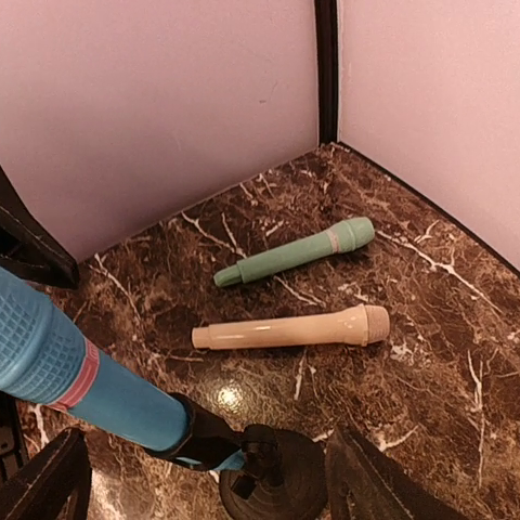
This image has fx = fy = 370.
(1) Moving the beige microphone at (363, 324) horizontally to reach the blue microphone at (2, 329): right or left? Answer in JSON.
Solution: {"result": "left"}
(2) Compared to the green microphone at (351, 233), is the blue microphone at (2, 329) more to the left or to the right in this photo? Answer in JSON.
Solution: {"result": "left"}
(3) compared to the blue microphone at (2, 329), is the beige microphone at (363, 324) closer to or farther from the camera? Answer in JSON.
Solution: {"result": "farther"}
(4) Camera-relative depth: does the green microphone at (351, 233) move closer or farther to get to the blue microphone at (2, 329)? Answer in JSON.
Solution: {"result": "closer"}
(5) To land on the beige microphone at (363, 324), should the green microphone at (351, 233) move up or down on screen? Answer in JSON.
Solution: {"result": "down"}
